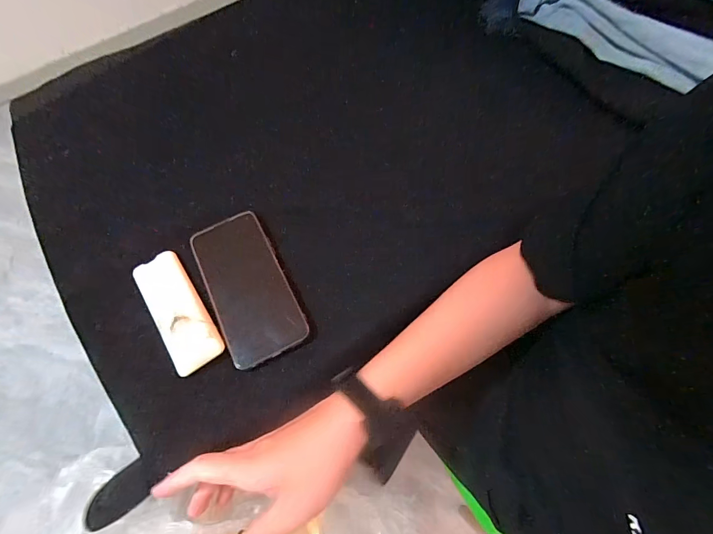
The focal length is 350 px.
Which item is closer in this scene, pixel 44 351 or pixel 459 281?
pixel 459 281

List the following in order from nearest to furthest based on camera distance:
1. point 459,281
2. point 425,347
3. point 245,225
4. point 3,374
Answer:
1. point 425,347
2. point 459,281
3. point 245,225
4. point 3,374

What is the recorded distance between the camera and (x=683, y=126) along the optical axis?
0.403 m

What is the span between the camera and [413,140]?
69.3 centimetres

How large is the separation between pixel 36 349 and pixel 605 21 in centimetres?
156.5

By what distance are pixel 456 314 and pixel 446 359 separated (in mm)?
41

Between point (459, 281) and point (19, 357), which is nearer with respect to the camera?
point (459, 281)

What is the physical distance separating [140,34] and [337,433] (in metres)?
2.362

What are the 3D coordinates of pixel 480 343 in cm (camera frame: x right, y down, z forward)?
(11.3, 7.0, 32.4)

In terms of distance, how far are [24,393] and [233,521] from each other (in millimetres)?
1176

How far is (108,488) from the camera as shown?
0.392 m

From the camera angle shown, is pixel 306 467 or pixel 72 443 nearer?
pixel 306 467

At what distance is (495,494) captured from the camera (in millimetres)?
421

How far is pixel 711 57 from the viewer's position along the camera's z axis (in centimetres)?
38.4

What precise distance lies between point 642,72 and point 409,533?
1.024 metres

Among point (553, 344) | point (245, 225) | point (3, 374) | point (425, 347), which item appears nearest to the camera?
point (425, 347)

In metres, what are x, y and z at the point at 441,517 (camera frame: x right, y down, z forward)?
(0.217, 0.638, 0.899)

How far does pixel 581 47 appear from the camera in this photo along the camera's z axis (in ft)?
1.510

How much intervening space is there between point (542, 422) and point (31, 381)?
1.387m

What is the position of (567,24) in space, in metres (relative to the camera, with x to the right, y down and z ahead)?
(0.276, -0.316, 0.461)

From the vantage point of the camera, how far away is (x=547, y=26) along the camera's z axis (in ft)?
1.565

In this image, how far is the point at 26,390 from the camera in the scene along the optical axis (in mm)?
1069

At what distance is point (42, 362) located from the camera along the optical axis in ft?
3.554
